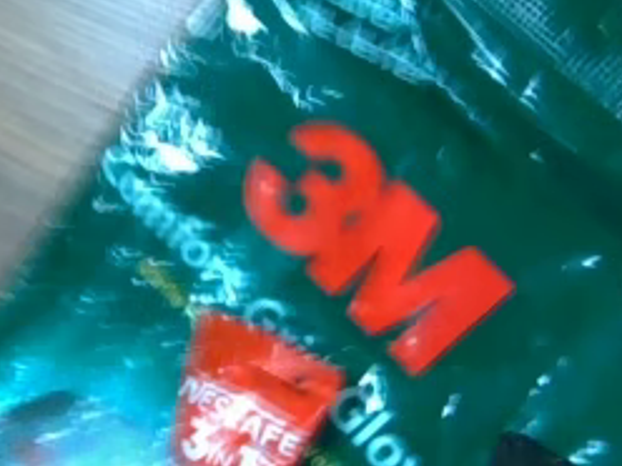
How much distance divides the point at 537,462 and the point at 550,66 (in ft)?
0.34

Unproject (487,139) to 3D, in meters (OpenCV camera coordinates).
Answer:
(0.035, -0.020, 0.179)

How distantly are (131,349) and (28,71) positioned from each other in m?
0.09

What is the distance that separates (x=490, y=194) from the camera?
17.9 cm

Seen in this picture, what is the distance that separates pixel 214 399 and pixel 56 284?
0.170 ft

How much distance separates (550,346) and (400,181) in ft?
0.14

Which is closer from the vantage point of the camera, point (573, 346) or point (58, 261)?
point (573, 346)

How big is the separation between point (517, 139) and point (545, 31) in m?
0.02

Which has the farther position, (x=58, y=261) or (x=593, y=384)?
(x=58, y=261)

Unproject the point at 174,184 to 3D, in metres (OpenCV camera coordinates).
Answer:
(-0.033, -0.012, 0.193)

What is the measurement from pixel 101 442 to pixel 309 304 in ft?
0.21

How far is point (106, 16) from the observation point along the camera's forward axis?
21.4cm

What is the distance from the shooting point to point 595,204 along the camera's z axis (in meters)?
0.18

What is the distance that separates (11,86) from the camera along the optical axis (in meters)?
0.22

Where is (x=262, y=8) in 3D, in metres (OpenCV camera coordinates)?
(-0.012, -0.052, 0.189)

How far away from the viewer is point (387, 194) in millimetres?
182

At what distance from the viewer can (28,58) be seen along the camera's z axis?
21.9 centimetres

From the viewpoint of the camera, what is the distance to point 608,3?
17.4cm

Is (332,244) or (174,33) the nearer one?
(332,244)

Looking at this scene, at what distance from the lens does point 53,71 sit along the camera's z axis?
8.58 inches

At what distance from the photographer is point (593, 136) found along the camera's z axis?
0.574 ft
